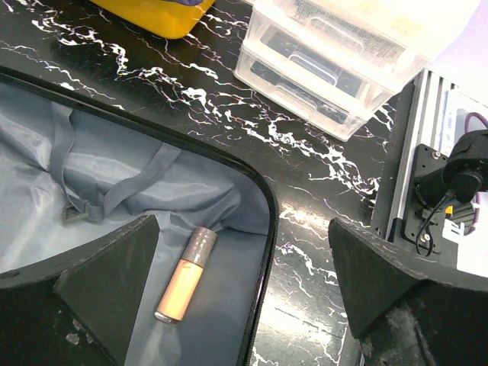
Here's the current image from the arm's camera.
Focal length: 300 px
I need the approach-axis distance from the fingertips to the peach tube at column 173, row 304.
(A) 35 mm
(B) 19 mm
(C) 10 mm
A
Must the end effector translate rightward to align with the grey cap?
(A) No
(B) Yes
A
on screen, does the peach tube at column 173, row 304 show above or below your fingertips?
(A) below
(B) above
A
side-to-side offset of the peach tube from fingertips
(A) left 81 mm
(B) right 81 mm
A
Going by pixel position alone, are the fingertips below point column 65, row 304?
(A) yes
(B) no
B
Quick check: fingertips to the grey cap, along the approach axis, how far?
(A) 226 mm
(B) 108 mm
B
